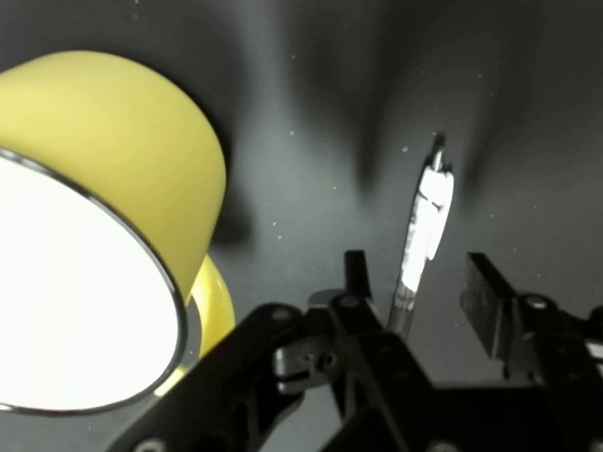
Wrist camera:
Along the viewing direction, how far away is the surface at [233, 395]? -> 9.2 cm
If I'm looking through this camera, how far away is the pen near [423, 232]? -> 20.3 cm
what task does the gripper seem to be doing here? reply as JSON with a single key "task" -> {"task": "picking up a pen"}
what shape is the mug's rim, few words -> round, a circle
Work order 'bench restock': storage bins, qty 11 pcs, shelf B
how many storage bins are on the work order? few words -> 11 pcs
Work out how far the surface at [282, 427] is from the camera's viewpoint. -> 30.7 cm
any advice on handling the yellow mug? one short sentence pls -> Keep it upright and grip it gently by the handle or the outer wall.
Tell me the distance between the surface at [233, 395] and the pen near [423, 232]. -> 13.3 cm
